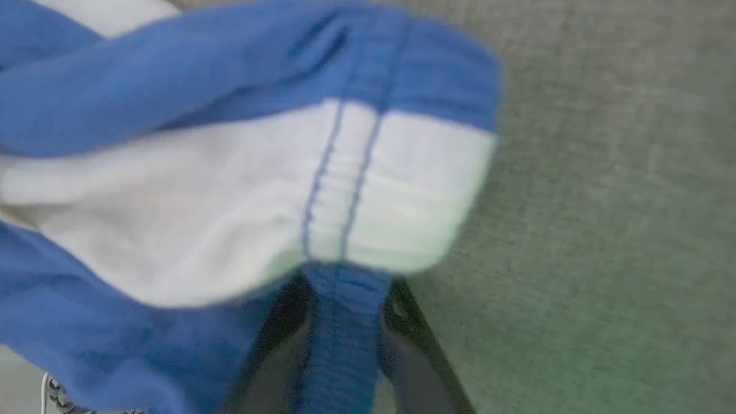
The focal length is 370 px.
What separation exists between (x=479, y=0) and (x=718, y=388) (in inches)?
3.21

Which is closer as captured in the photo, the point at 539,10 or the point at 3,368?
the point at 539,10

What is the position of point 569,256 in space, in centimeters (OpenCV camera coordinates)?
(3.7, 0.9, 7.0)

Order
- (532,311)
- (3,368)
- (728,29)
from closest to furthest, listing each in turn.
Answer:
1. (728,29)
2. (532,311)
3. (3,368)

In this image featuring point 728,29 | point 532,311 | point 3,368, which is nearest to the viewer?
point 728,29

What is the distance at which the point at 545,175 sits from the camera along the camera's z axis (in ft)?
0.22

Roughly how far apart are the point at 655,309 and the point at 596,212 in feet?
0.07

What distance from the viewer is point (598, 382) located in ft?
0.24

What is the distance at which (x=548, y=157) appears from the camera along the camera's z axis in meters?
0.07

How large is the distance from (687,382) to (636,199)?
0.124 ft

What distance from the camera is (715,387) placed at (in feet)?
0.21

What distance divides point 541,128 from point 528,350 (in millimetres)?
45

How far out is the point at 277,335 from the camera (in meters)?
0.07

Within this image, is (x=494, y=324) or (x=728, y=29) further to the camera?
(x=494, y=324)

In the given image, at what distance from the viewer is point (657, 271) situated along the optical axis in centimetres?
6.5

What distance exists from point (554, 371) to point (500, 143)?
0.05m

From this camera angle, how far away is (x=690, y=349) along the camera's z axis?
6.6 cm

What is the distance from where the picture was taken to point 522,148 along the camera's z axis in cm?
6.8

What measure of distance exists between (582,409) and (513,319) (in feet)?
0.08

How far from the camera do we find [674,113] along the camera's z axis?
0.06 meters

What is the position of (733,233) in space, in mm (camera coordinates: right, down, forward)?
(58, 4, 60)

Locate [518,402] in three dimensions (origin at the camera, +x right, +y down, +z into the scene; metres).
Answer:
(0.035, 0.045, 0.082)
